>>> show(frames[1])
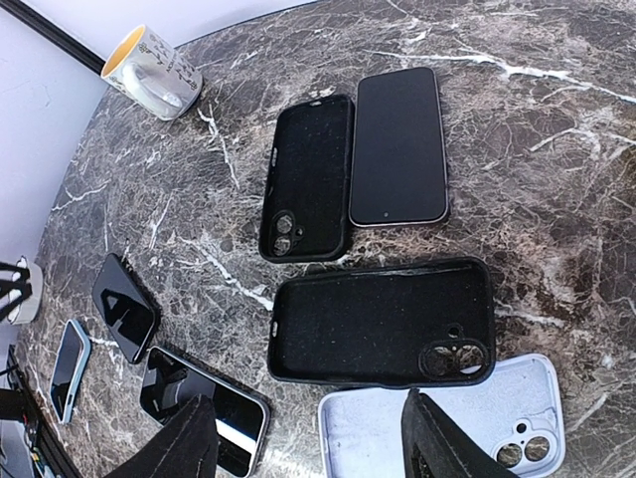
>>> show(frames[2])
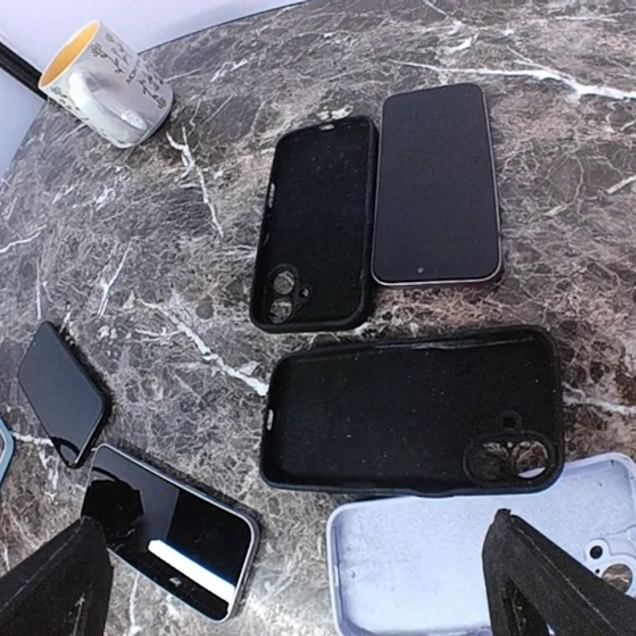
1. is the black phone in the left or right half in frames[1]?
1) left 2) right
1
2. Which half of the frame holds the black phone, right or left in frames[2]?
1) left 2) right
1
